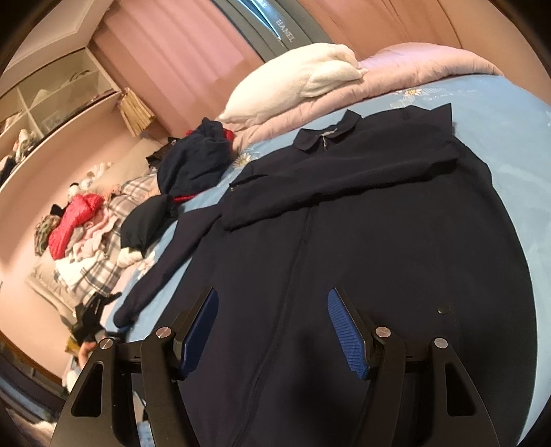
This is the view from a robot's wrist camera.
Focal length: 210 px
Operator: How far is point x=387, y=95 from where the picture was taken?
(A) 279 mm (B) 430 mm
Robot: B
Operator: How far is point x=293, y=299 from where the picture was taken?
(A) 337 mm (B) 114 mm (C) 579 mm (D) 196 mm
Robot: D
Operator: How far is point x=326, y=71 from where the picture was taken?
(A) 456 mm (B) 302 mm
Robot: A
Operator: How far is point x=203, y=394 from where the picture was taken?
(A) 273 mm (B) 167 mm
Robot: B
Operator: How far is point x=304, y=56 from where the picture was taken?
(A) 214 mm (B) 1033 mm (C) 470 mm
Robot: C
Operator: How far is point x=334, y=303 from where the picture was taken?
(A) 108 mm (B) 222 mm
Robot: A
